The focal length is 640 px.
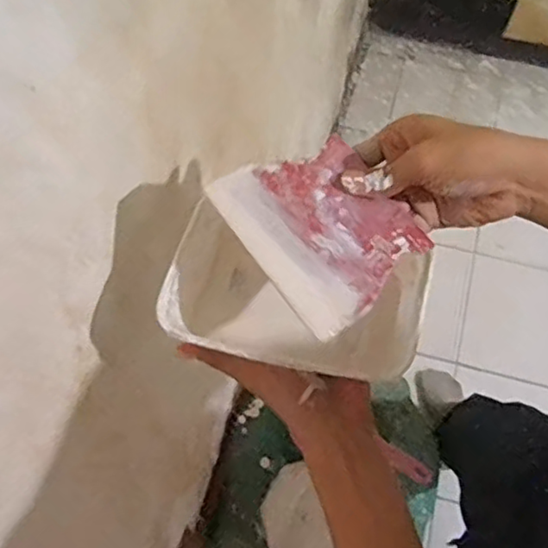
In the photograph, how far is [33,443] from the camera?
0.440 m

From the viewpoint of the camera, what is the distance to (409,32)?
1.862 m

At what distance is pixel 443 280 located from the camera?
1.570m

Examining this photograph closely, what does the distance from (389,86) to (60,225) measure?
5.202 ft

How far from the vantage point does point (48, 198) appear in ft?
1.244

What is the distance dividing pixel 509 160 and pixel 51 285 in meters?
0.298

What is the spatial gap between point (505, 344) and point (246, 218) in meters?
1.299

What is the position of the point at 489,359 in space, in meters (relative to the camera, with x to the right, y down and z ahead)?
(0.536, 0.207, 1.553)

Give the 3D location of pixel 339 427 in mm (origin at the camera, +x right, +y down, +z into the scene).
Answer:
(45, 100, 428)

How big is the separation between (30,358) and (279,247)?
167mm

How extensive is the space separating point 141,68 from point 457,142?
8.81 inches

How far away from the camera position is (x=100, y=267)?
0.469 m

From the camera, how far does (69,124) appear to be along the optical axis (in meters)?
0.377

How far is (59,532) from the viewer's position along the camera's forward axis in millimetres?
591

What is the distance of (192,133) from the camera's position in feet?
1.960

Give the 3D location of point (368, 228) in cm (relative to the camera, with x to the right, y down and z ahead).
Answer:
(6.3, -3.1, 41.5)

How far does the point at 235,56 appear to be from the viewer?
2.159 ft

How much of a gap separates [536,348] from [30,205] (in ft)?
4.604
